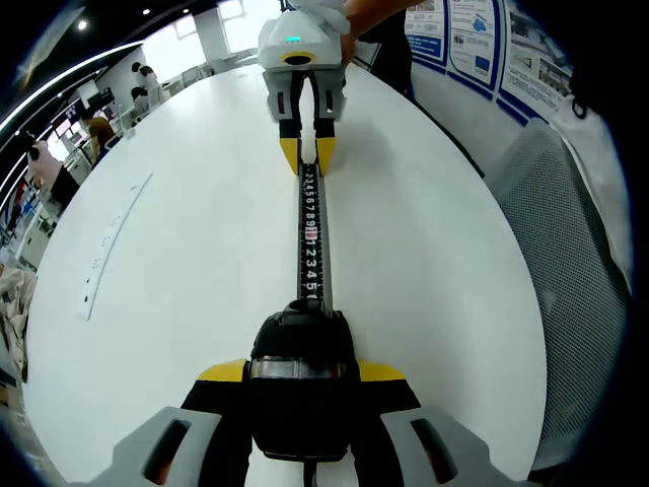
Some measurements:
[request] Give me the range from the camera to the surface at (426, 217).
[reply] About 20.4 cm from the camera.
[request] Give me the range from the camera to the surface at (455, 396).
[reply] About 11.6 cm from the camera.
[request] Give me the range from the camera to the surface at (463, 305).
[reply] About 15.4 cm from the camera.
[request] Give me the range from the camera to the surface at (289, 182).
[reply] About 24.5 cm from the camera.
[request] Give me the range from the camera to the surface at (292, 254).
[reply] About 19.3 cm from the camera.
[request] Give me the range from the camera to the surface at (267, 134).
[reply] About 32.1 cm from the camera.
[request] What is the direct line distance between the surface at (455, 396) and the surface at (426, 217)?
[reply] 17.6 cm
